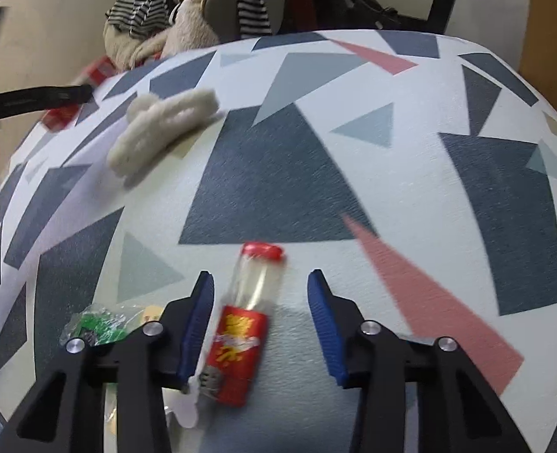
Question: Estimate the camera's range to the spot at pixel x=455, y=173.
Answer: 15.1 cm.

Question: How far away from the viewer does the spot at pixel x=102, y=229 sit?
Answer: 18.0 cm.

Question: please estimate depth for the spot at pixel x=143, y=109
Answer: 20.1 cm.

